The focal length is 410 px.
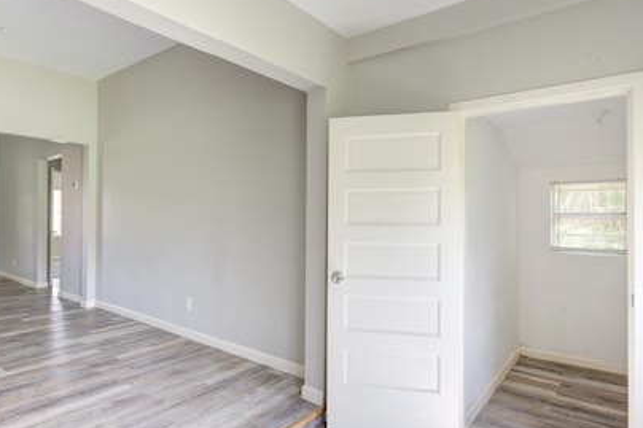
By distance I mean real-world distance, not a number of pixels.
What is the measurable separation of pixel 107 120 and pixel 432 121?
423 cm

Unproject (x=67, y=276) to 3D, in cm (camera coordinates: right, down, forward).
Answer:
(-366, 89, 552)

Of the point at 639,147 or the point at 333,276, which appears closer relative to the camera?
the point at 639,147

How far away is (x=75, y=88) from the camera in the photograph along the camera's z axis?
15.9ft

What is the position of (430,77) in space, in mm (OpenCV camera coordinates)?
(690, -892, 2717)

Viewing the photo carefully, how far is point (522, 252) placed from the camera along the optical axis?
439 centimetres

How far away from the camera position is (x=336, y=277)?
2680mm

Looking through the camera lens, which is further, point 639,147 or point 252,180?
point 252,180

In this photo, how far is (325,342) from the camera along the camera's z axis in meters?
2.91

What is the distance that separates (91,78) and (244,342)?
12.9 feet

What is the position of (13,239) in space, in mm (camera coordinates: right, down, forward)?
(-5591, 456, 6872)

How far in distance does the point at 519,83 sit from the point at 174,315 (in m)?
3.71

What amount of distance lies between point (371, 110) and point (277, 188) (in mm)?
1018

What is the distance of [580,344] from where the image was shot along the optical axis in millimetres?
4055

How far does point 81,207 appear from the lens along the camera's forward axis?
5.17 metres

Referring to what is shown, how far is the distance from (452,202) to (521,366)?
94.2 inches

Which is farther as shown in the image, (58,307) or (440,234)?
(58,307)

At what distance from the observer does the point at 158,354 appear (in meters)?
3.62

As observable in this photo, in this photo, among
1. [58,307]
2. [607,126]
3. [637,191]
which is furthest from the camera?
[58,307]

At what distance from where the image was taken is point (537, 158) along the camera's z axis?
4118 mm

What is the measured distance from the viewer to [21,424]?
7.71ft

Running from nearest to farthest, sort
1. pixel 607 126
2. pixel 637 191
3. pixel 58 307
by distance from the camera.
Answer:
pixel 637 191
pixel 607 126
pixel 58 307

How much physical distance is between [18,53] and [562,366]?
628cm
